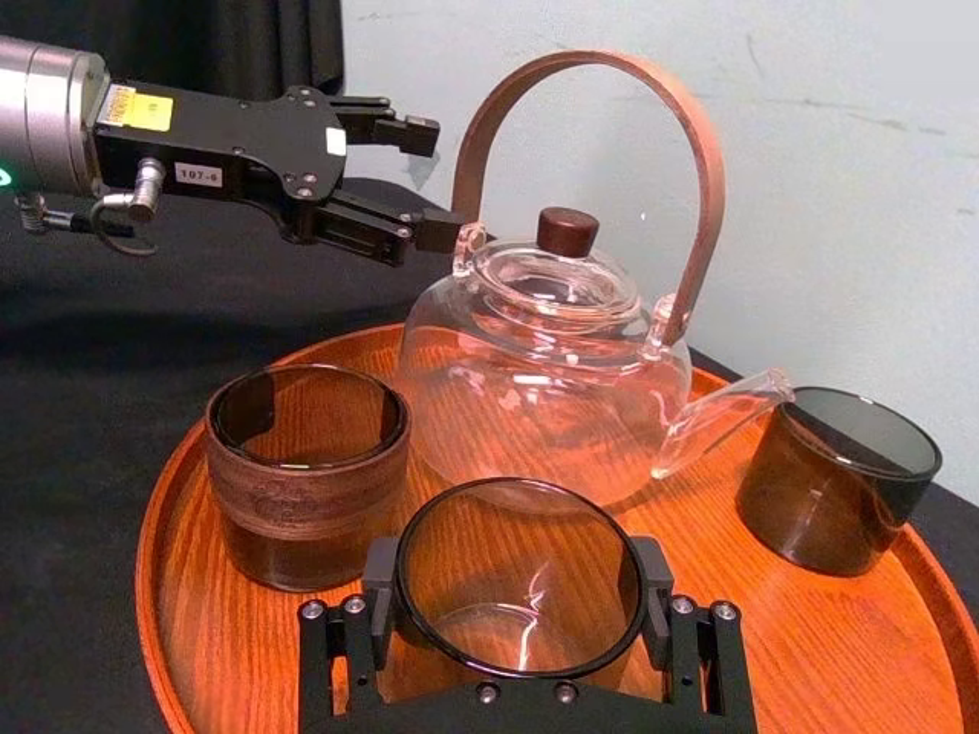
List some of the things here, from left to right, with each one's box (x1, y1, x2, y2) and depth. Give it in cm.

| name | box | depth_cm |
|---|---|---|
| round wooden tray | [136, 326, 979, 734] | 23.2 |
| clear glass teapot | [396, 50, 792, 505] | 24.7 |

